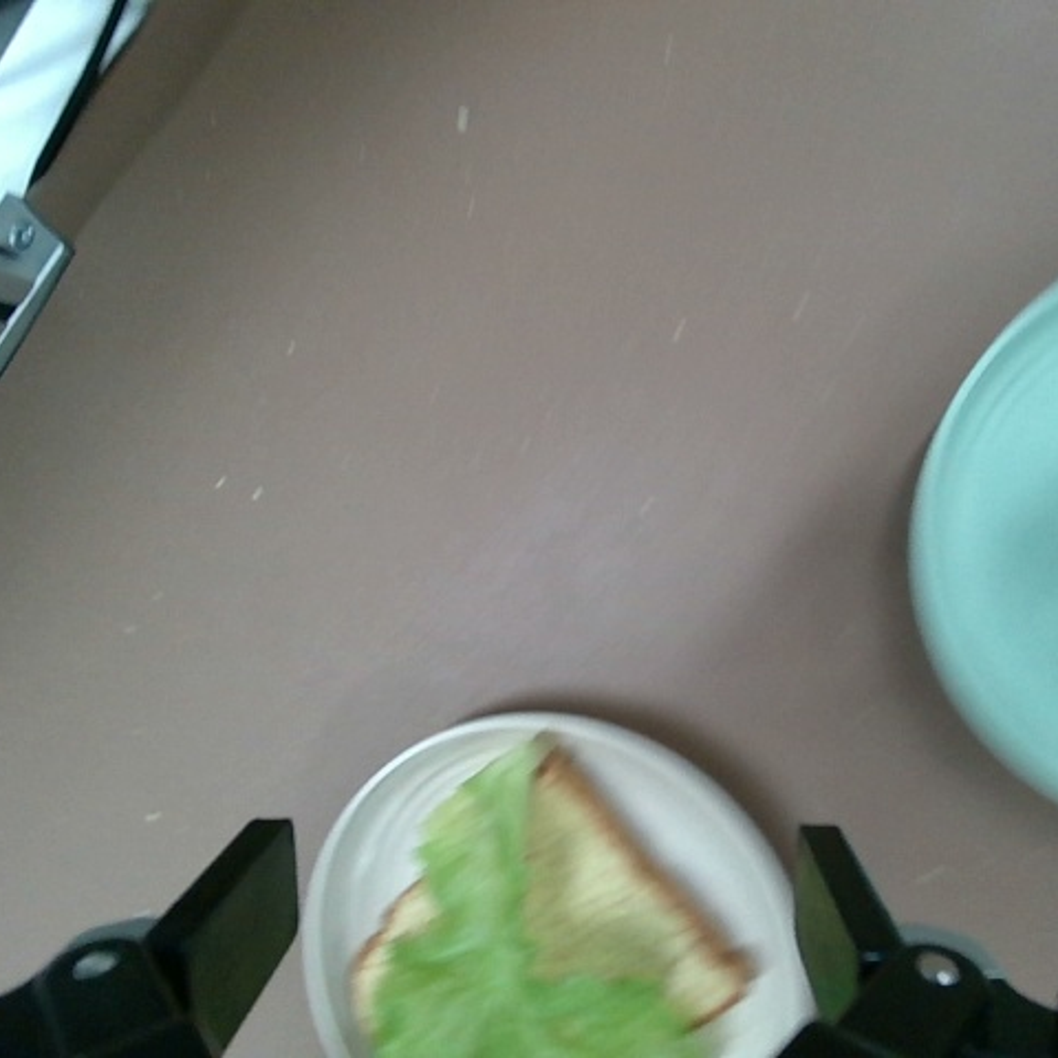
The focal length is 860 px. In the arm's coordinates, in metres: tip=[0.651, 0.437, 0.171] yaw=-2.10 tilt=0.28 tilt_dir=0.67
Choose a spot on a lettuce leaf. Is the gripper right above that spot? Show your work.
Lettuce leaf: pixel (461, 992)
Going straight down, the gripper lands at: (695, 676)
Error right in the picture: about -0.080 m
Error up in the picture: about -0.111 m
Picture right, in the arm's axes = (cos(yaw), sin(yaw)) = (cos(-2.10), sin(-2.10)) = (-0.505, -0.863)
Picture up, in the arm's axes = (-sin(yaw), cos(yaw)) = (0.863, -0.505)
Move = error right * picture right + error up * picture up = -0.080 * (-0.505, -0.863) + (-0.111) * (0.863, -0.505) = (-0.055, 0.125) m
Goal = tip + move = (0.651, 0.437) + (-0.055, 0.125) = (0.596, 0.562) m
Distance to move = sqrt((-0.055)^2 + 0.125^2) = 0.137 m
Lined up (within 0.02 m)? 0.137 >= 0.02, so no
